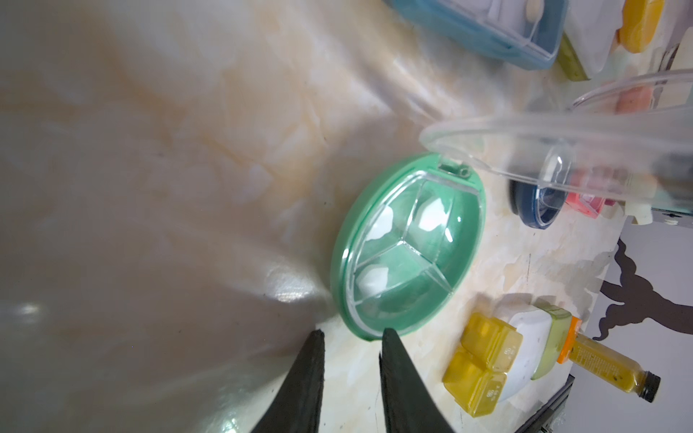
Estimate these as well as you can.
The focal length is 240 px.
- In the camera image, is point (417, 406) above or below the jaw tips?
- Below.
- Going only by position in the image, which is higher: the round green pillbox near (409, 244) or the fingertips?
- The round green pillbox near (409, 244).
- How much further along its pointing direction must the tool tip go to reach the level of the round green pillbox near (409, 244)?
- Roughly 0.022 m.
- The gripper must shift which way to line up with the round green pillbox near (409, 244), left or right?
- Right.
